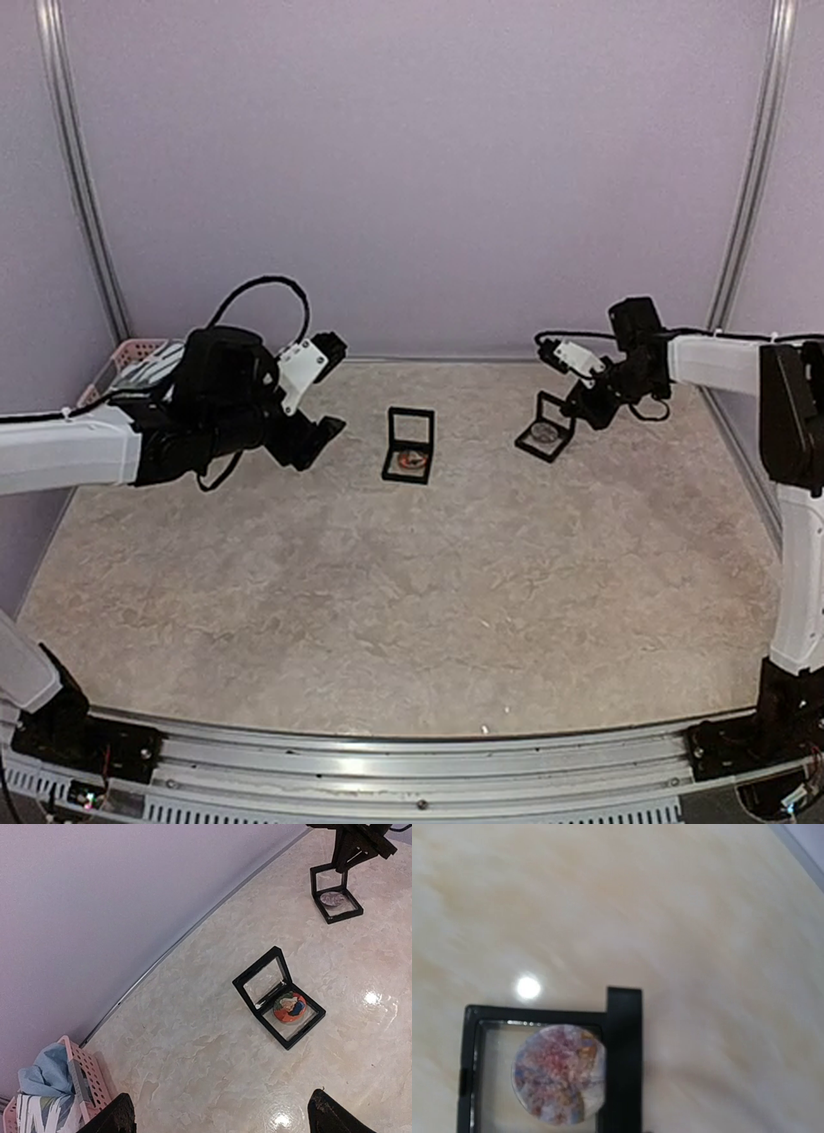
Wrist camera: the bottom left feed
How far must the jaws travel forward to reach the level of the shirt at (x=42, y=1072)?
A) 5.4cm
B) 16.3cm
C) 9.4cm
B) 16.3cm
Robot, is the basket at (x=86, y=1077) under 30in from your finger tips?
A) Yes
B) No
A) Yes
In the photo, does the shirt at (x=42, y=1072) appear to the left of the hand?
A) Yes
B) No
A) Yes
